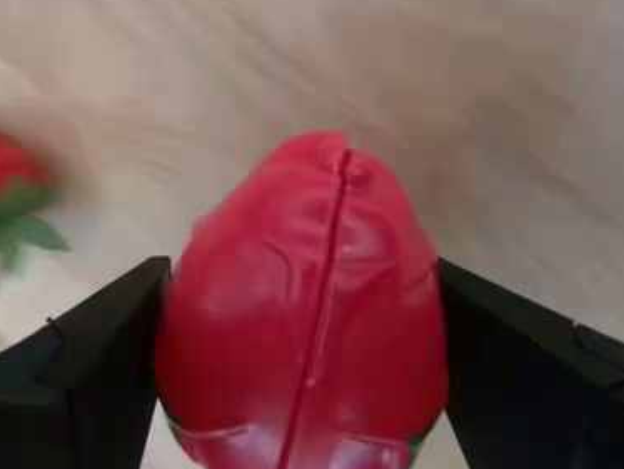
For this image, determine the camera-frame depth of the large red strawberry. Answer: 2.7 in
